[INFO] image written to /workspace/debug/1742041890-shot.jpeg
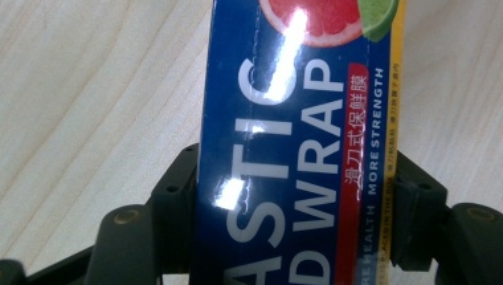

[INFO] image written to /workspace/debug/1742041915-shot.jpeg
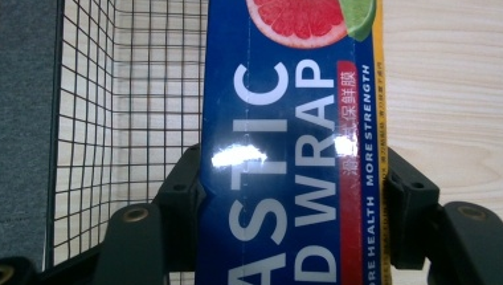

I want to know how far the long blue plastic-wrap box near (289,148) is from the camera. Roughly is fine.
roughly 7 cm
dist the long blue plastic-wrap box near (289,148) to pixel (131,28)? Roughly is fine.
roughly 20 cm
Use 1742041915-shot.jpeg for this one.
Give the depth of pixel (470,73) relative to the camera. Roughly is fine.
roughly 26 cm
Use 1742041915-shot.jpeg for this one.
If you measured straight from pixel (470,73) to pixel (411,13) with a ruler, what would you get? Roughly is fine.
roughly 8 cm
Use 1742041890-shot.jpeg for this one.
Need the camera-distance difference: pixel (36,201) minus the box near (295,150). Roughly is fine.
roughly 5 cm
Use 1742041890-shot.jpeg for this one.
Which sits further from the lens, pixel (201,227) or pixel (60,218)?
pixel (60,218)
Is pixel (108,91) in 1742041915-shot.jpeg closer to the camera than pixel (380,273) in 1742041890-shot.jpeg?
no
